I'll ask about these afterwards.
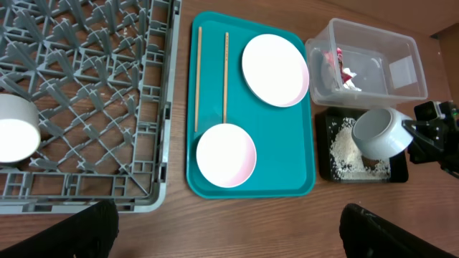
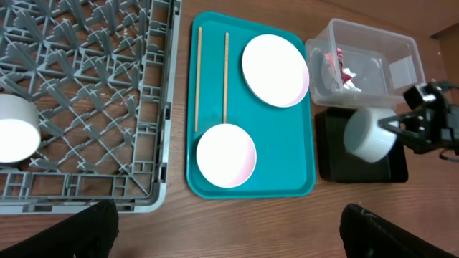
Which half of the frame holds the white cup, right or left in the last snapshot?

right

